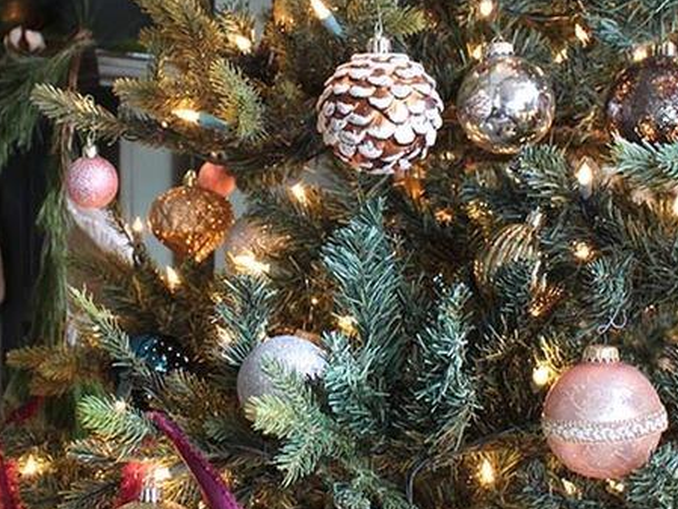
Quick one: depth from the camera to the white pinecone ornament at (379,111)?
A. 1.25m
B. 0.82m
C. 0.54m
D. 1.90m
A
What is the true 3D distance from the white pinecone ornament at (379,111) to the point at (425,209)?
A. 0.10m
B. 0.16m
B
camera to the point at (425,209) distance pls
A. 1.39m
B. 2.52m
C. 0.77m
A
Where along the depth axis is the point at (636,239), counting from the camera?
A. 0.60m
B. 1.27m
B
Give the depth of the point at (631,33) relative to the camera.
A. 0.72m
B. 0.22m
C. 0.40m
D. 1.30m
D
